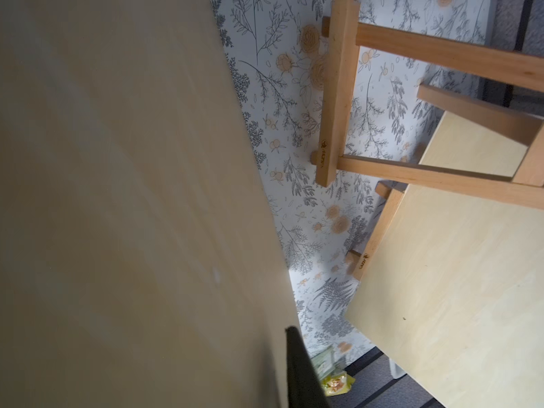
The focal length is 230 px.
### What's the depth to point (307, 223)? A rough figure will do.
Close to 16 inches.

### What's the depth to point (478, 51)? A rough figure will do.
Close to 7 inches.

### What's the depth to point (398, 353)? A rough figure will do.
Close to 18 inches.

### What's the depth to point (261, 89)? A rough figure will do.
Close to 11 inches.

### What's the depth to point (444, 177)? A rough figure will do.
Close to 9 inches.

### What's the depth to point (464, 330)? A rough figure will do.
Close to 14 inches.

